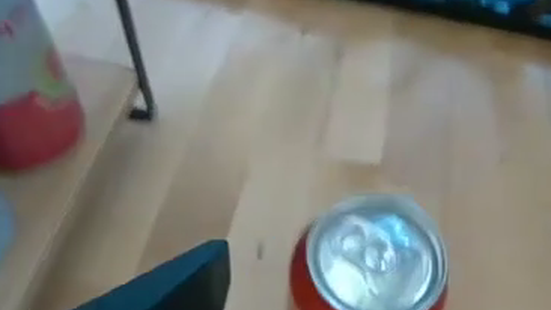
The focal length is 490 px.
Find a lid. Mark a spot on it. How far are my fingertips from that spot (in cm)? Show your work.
Where the fingertips would meet: pixel (391, 260), depth ≈ 11.0 cm
Lid: pixel (377, 250), depth ≈ 18.9 cm
Forward = object depth - fingertip depth = 18.9 - 11.0 = 7.9 cm
Right of the fingertips ≈ 0.2 cm
Down from the fingertips ≈ 1.0 cm
Total distance = √(forward² + right² + down²) = √(7.9² + 0.2² + 1.0²) = 8.0 cm
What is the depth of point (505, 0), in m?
0.460
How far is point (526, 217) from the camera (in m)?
0.354
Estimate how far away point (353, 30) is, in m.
0.445
